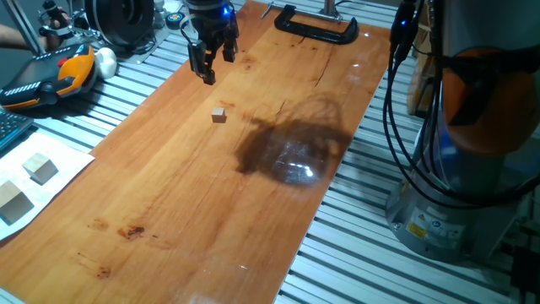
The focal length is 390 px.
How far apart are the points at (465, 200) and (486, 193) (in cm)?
3.5
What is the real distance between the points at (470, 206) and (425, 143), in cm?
13.1
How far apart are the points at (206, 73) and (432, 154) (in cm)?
45.9
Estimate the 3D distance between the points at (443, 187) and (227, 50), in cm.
51.8
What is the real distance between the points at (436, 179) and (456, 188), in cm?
3.4
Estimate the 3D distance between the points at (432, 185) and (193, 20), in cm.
52.7
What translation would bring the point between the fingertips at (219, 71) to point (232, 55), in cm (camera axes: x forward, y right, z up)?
0.8, 2.7, 3.7
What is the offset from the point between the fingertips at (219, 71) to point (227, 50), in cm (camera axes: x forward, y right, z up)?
0.5, 1.6, 4.7
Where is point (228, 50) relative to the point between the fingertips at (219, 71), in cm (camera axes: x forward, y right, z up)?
0.3, 1.8, 4.7
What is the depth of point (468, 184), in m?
0.649
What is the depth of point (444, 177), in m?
0.664
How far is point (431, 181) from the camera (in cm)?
67.5
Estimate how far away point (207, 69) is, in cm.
77.9
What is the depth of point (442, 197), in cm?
66.7
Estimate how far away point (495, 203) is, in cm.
67.0
